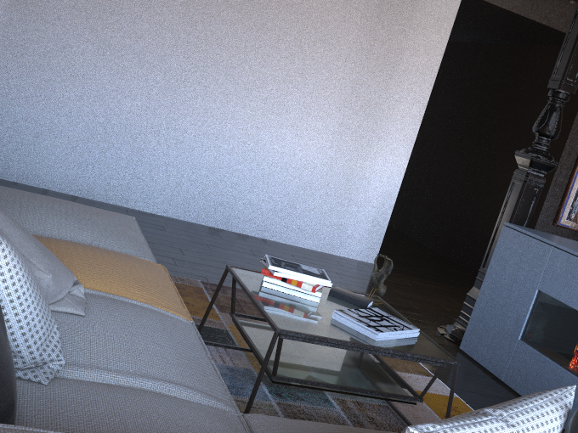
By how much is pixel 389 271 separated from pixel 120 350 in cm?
164

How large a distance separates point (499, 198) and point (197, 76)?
3.55m

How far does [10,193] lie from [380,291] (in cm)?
171

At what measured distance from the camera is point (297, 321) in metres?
2.71

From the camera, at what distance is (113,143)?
19.0 ft

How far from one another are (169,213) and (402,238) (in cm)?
374

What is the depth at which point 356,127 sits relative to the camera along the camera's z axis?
20.9 feet

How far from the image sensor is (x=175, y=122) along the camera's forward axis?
5903mm

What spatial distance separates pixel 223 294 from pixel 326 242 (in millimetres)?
2371

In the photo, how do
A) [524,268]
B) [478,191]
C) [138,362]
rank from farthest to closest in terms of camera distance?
[478,191]
[524,268]
[138,362]

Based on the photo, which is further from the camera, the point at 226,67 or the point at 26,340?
the point at 226,67

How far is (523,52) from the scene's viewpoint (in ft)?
26.2

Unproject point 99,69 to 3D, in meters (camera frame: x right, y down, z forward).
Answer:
(-1.40, -1.09, 5.65)

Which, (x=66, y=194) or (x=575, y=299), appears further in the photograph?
(x=66, y=194)

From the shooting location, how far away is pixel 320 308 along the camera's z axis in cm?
298

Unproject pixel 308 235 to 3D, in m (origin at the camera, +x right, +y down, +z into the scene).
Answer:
(0.16, 0.17, 6.46)

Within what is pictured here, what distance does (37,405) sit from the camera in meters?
1.54

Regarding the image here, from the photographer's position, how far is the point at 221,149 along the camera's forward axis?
606cm

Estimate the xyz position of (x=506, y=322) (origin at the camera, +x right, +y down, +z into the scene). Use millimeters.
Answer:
(1238, 603, 4260)

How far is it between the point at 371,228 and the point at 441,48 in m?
1.63

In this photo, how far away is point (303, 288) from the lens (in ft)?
9.93

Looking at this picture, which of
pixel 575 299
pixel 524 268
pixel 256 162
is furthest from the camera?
pixel 256 162

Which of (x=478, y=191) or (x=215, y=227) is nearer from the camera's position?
(x=215, y=227)
